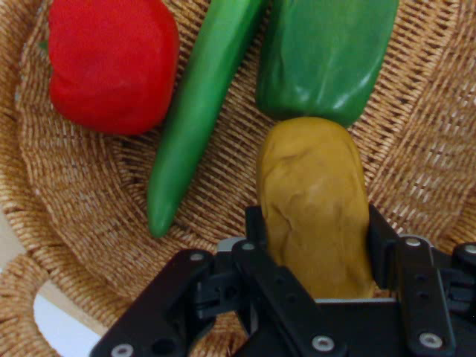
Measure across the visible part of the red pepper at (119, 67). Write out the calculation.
Actual size ≈ 6.1 cm
Edge pixels: (52, 67), (176, 67)
Size in pixels = 176 - 52 = 124 px
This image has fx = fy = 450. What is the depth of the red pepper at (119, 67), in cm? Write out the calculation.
Distance from the camera = focal length · actual size / size in pixels = 450 · 6.1 / 124 = 22.1 cm
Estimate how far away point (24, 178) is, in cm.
25.6
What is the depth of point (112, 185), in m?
0.288
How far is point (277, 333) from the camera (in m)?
0.107
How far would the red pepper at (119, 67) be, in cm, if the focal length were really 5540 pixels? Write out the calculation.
Distance from the camera = focal length · actual size / size in pixels = 5540 · 6.1 / 124 = 272.5 cm
